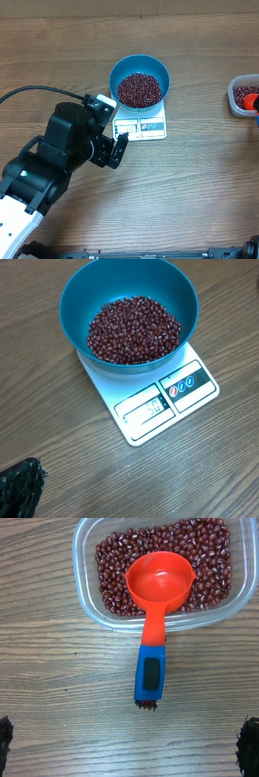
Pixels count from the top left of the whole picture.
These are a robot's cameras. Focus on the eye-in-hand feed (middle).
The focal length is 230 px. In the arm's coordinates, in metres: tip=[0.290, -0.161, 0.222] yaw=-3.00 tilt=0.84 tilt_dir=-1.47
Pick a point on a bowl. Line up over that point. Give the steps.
Bowl: at (88, 291)
Spot straight below the gripper: (147, 480)
Gap right in the image ~ -0.089 m
Gap up in the image ~ 0.239 m
Image right, in the arm's axes = (cos(yaw), sin(yaw)) = (cos(-3.00), sin(-3.00)) = (-0.990, -0.141)
Image up, in the arm's axes = (-sin(yaw), cos(yaw)) = (0.141, -0.990)
Move = gap right * image right + gap up * image up = -0.089 * (-0.990, -0.141) + 0.239 * (0.141, -0.990) = (0.122, -0.224) m
Target = tip + move = (0.290, -0.161) + (0.122, -0.224) = (0.412, -0.385) m
Length of the move = sqrt(0.122**2 + (-0.224)**2) = 0.255 m
Lined up before moving (within 0.02 m)? 0.255 >= 0.02, so no
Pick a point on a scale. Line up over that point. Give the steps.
Scale: at (158, 395)
Spot straight below the gripper: (147, 480)
Gap right in the image ~ 0.011 m
Gap up in the image ~ 0.111 m
Image right, in the arm's axes = (cos(yaw), sin(yaw)) = (cos(-3.00), sin(-3.00)) = (-0.990, -0.141)
Image up, in the arm's axes = (-sin(yaw), cos(yaw)) = (0.141, -0.990)
Move = gap right * image right + gap up * image up = 0.011 * (-0.990, -0.141) + 0.111 * (0.141, -0.990) = (0.005, -0.111) m
Target = tip + move = (0.290, -0.161) + (0.005, -0.111) = (0.295, -0.272) m
Length of the move = sqrt(0.005**2 + (-0.111)**2) = 0.111 m
Lined up before moving (within 0.02 m)? 0.111 >= 0.02, so no
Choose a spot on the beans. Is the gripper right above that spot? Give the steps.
Beans: at (133, 329)
Spot straight below the gripper: (147, 480)
Gap right in the image ~ -0.026 m
Gap up in the image ~ 0.194 m
Image right, in the arm's axes = (cos(yaw), sin(yaw)) = (cos(-3.00), sin(-3.00)) = (-0.990, -0.141)
Image up, in the arm's axes = (-sin(yaw), cos(yaw)) = (0.141, -0.990)
Move = gap right * image right + gap up * image up = -0.026 * (-0.990, -0.141) + 0.194 * (0.141, -0.990) = (0.053, -0.188) m
Target = tip + move = (0.290, -0.161) + (0.053, -0.188) = (0.343, -0.349) m
Length of the move = sqrt(0.053**2 + (-0.188)**2) = 0.195 m
Lined up (within 0.02 m)? 0.195 >= 0.02, so no
